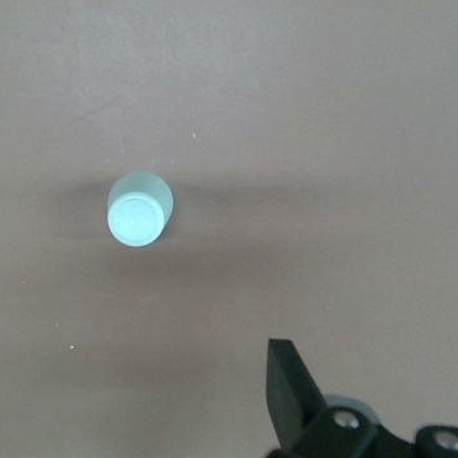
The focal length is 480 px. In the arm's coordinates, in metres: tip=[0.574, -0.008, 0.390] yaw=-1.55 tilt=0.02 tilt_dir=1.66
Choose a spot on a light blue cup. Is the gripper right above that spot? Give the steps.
Light blue cup: at (139, 198)
Where the gripper would land: (154, 199)
Gap right in the image ≈ -0.015 m
Gap up in the image ≈ 0.002 m
Image right, in the arm's axes = (cos(yaw), sin(yaw)) = (cos(-1.55), sin(-1.55)) = (0.021, -1.000)
Image up, in the arm's axes = (-sin(yaw), cos(yaw)) = (1.000, 0.021)
Move = gap right · image right + gap up · image up = -0.015 · (0.021, -1.000) + 0.002 · (1.000, 0.021) = (0.002, 0.015) m
Target = tip + move = (0.574, -0.008) + (0.002, 0.015) = (0.576, 0.007) m
Length of the move = √(0.002² + 0.015²) = 0.015 m
Lined up (within 0.02 m)? 0.015 < 0.02, so yes
